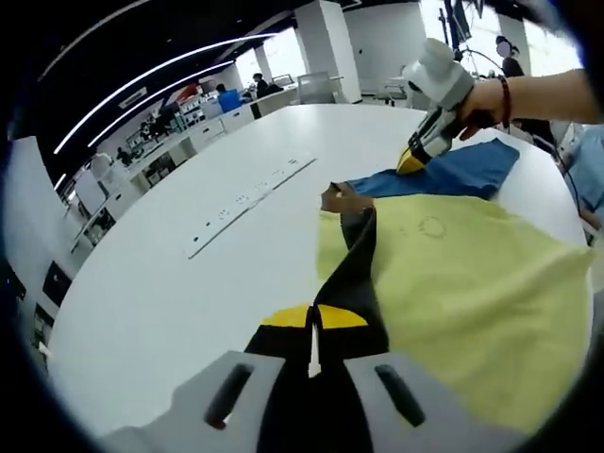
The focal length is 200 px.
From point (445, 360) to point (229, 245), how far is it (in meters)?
0.271

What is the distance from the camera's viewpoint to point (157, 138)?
138.82 inches

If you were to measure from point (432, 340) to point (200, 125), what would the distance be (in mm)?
2606

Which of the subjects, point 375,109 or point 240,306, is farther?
point 375,109

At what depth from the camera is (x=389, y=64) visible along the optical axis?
3.208m

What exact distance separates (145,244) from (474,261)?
0.547m

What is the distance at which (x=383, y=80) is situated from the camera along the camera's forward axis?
11.772 ft

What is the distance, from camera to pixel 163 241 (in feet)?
1.006

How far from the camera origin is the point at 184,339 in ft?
0.523

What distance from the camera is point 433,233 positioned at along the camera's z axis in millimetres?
181

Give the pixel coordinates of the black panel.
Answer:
[354,274]

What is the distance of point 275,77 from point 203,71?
3175 mm

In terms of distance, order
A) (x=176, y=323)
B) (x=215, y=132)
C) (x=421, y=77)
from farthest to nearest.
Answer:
(x=215, y=132) > (x=176, y=323) > (x=421, y=77)

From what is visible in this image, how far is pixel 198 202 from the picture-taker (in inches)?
14.59

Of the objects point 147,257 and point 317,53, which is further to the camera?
point 317,53

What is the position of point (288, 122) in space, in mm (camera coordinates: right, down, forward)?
(-84, -362, 653)

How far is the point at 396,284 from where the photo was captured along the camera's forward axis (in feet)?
0.509

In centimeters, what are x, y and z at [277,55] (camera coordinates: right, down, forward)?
(-95.8, -477.8, 414.0)
